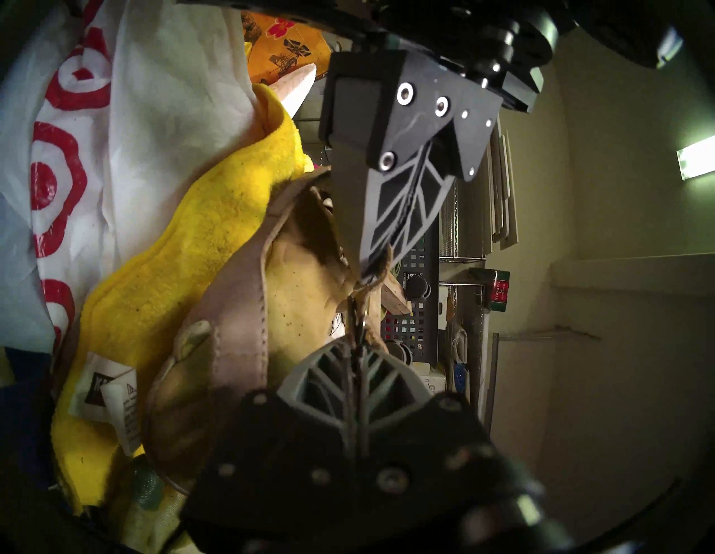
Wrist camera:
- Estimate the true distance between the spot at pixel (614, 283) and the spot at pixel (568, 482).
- Around 1.92m.
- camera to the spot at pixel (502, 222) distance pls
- It's roughly 2.03m from the lens.
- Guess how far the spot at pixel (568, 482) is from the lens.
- Maybe 1.96m.
